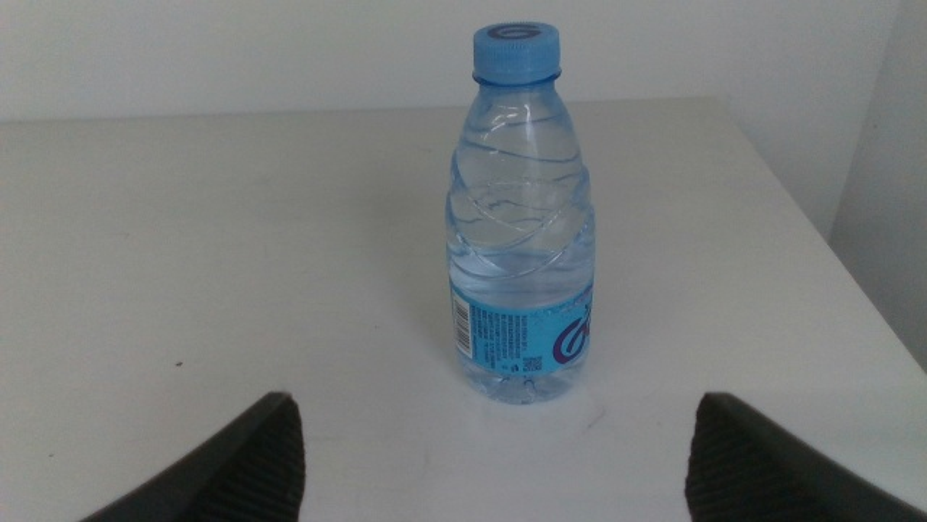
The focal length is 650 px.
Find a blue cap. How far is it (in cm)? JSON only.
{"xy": [516, 45], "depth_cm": 22.3}
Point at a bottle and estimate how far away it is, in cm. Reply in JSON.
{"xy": [519, 216], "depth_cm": 25.1}
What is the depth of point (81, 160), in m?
0.55
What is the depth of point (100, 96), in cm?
61.3
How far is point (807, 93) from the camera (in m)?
0.60
